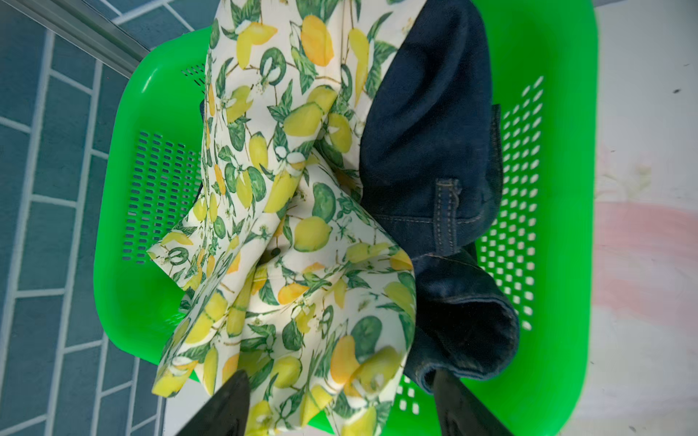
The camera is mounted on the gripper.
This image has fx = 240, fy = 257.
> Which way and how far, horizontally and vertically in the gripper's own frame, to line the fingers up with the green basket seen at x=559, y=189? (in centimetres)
right by 10.5 cm and up by 5.1 cm
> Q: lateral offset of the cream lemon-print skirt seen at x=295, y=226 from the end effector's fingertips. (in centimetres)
left by 3.1 cm
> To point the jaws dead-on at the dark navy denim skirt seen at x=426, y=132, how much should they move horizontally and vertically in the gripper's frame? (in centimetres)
right by 4.8 cm and up by 7.1 cm
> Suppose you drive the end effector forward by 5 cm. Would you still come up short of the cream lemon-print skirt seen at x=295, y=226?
yes
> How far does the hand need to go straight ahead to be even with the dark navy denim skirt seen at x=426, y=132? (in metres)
approximately 0.085 m
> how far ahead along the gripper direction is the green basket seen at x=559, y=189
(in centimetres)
approximately 5.1 cm
